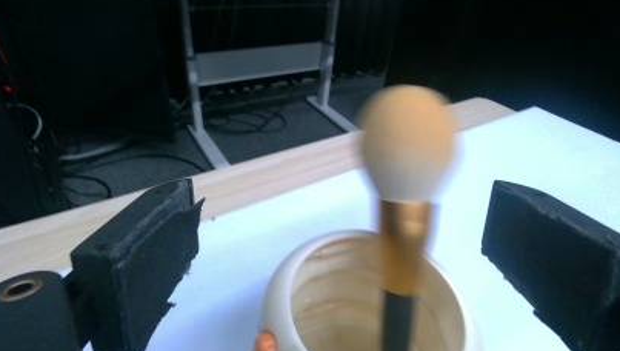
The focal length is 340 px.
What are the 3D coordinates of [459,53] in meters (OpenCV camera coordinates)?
(0.570, -0.468, 1.267)

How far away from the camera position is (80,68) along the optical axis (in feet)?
4.238

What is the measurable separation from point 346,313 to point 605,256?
0.574 feet

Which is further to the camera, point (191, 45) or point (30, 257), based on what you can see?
point (191, 45)

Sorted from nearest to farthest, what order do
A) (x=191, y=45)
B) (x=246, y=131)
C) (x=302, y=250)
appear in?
(x=302, y=250) → (x=191, y=45) → (x=246, y=131)

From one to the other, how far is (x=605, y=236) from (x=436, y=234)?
275mm

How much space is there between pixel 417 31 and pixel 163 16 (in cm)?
110.3

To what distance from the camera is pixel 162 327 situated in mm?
236

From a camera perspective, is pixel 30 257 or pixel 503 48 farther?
pixel 503 48

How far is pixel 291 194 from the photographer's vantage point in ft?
1.176

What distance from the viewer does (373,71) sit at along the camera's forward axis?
247.4cm

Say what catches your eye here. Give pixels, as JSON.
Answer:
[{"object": "makeup brush", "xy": [405, 220]}]

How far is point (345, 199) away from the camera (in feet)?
1.179

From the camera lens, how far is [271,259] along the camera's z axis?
0.290 meters

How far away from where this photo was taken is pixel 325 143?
1.591ft

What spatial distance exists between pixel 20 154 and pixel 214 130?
0.849m

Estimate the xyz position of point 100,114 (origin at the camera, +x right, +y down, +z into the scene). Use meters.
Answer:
(-0.889, -0.258, 1.412)

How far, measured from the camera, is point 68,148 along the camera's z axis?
1581mm
